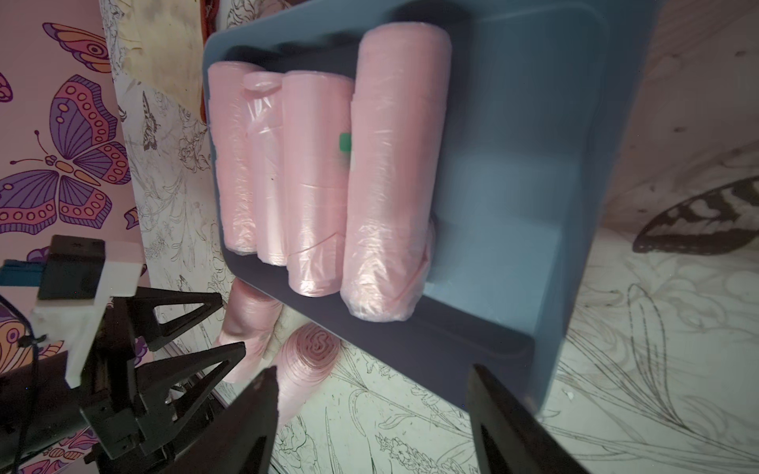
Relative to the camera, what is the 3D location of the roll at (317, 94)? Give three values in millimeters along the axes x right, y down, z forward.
(-30, -70, 146)
